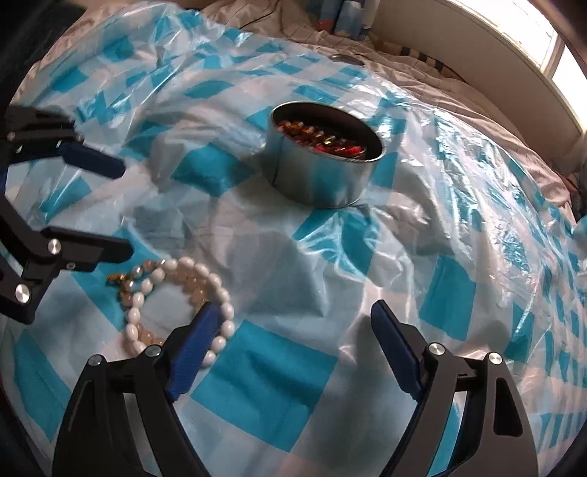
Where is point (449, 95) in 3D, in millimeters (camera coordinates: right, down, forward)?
(505, -490, 479)

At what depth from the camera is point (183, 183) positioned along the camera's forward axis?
149mm

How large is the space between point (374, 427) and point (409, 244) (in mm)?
129

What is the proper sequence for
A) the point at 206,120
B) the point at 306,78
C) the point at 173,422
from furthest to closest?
the point at 306,78 > the point at 206,120 > the point at 173,422

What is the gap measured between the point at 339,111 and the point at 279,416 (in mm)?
241

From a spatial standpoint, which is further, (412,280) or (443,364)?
(412,280)

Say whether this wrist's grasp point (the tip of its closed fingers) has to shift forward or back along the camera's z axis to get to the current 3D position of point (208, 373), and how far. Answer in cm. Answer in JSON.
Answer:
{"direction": "back", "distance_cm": 3.2}

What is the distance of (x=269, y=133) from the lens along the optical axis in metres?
0.154

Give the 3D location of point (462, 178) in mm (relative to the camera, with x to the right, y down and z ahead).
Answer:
(206, -83, 213)

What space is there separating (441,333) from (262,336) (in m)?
0.127

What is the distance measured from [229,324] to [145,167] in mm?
159

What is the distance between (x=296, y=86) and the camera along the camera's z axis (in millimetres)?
271

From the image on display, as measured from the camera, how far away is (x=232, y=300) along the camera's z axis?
12.2 cm

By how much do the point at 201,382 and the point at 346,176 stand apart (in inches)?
6.14

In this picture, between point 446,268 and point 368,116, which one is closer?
point 446,268

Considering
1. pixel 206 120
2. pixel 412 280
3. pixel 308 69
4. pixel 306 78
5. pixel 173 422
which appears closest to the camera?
pixel 173 422

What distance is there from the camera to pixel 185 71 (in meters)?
0.235

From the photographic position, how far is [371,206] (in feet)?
0.569

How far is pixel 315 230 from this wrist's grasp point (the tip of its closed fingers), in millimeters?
52

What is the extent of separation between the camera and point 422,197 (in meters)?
0.178

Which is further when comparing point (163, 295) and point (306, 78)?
point (306, 78)

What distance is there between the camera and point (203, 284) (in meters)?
0.121

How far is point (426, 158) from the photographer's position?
0.222 m

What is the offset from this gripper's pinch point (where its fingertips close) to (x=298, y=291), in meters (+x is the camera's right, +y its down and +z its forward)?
(0.001, -0.011, -0.003)

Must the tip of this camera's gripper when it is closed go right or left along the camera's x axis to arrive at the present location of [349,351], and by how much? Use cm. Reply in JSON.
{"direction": "right", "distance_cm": 2.6}

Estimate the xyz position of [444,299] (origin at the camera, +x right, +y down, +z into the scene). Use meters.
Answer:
(0.112, 0.040, 0.138)

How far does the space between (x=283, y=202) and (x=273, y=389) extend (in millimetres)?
123
